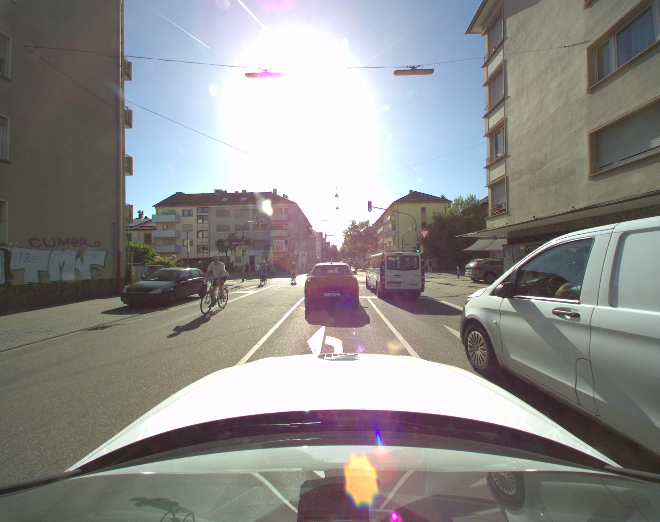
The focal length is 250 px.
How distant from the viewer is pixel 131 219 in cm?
1433

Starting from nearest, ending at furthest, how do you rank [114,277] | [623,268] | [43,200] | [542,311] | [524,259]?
[623,268], [542,311], [524,259], [43,200], [114,277]

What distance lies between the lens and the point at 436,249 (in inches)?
1557

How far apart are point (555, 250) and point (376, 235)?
2132 inches

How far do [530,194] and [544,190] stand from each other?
74 centimetres

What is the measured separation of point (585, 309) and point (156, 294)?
1115 cm

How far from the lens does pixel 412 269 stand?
32.9 feet

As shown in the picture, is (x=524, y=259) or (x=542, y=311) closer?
(x=542, y=311)

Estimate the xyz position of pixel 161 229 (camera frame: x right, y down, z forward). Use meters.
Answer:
(-32.12, -5.44, 45.76)

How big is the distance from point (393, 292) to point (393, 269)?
101 centimetres

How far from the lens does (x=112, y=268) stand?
472 inches

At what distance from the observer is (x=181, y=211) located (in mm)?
45689

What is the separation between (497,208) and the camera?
12.8 metres

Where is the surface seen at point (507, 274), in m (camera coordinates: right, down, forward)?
(2.12, 0.18, 3.04)

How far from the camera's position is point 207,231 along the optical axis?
46.8 m

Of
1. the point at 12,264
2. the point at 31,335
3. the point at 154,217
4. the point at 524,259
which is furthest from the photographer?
the point at 154,217

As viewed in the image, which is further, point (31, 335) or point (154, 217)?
point (154, 217)

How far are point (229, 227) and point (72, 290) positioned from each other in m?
37.1

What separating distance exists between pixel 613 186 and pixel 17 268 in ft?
63.4

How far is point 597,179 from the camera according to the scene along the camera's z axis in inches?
305

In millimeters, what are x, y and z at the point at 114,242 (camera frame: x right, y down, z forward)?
(-10764, -852, 12104)

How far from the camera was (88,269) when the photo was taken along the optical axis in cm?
1089

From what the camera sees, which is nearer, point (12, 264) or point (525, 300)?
point (525, 300)
